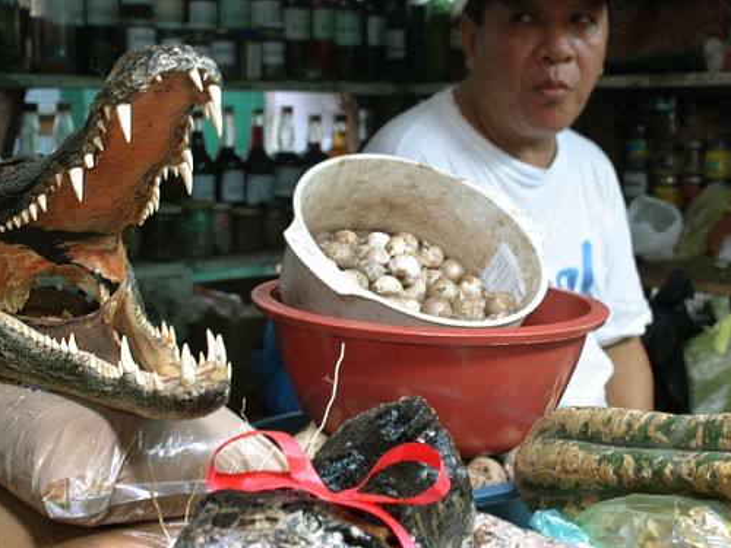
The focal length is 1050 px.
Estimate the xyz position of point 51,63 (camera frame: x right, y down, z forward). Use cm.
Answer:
(-112, -75, 384)

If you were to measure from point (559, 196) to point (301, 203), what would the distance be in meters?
1.20

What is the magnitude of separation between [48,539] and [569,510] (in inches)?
26.4

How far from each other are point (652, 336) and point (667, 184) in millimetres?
1421

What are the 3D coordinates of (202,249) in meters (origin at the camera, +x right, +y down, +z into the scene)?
(-0.64, -0.10, 4.17)

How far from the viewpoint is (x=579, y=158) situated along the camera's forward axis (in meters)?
2.90

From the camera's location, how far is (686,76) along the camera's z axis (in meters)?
4.20

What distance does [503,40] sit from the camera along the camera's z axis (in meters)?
2.65

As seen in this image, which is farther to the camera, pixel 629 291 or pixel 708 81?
pixel 708 81

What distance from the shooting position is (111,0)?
397 centimetres

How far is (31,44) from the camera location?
12.6ft

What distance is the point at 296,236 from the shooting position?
63.2 inches

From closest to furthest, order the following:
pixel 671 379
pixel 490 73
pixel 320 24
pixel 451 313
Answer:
pixel 451 313
pixel 490 73
pixel 671 379
pixel 320 24

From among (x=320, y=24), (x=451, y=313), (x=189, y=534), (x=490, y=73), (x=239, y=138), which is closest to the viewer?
(x=189, y=534)

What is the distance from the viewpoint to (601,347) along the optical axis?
2.84 m

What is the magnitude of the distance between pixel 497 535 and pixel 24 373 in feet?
2.07

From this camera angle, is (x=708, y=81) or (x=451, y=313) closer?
(x=451, y=313)

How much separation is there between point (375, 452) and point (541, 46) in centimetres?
168

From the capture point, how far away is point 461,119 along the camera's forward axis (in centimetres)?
274

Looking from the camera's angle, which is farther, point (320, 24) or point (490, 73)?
point (320, 24)

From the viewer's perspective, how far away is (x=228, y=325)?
4.17m

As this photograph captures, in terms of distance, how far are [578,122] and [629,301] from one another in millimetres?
2152

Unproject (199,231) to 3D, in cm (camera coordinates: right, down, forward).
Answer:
(-65, -17, 415)
